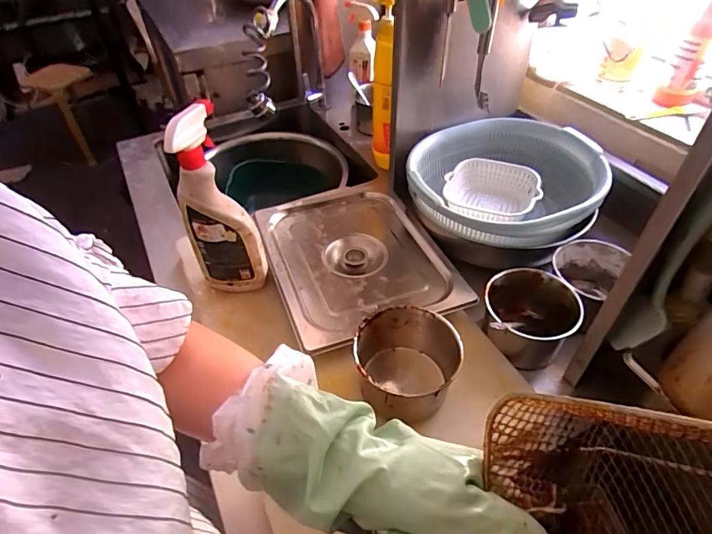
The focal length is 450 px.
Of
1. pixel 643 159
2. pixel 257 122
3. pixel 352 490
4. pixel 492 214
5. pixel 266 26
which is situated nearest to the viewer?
pixel 352 490

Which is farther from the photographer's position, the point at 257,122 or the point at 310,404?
the point at 257,122

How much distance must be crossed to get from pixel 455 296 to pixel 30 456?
53.8 cm

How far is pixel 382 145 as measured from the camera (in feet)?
2.964

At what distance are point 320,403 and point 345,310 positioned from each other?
1.125 ft

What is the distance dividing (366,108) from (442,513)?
942 mm

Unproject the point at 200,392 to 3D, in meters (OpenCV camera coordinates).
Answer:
(-0.115, 0.092, 0.331)

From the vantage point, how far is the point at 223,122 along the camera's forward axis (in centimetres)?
113.8

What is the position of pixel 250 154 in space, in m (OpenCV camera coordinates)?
(-0.272, -0.292, 1.157)

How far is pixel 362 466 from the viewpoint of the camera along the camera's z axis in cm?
26.2

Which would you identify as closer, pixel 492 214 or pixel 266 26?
pixel 492 214

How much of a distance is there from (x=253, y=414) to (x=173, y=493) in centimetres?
7.1

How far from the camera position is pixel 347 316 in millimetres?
621

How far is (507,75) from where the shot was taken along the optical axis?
0.836 metres

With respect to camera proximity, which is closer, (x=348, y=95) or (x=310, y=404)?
(x=310, y=404)

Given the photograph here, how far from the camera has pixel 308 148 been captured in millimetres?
1151

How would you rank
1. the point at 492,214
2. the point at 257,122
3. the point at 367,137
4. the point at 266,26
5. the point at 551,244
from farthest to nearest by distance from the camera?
1. the point at 257,122
2. the point at 367,137
3. the point at 266,26
4. the point at 492,214
5. the point at 551,244

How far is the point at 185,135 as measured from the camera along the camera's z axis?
51.3 centimetres

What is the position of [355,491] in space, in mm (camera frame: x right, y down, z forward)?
(0, 132, 263)

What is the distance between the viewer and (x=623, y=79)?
782 millimetres

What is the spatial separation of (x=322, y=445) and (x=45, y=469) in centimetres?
13.9

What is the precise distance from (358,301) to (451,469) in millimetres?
386

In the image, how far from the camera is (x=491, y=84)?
854 mm
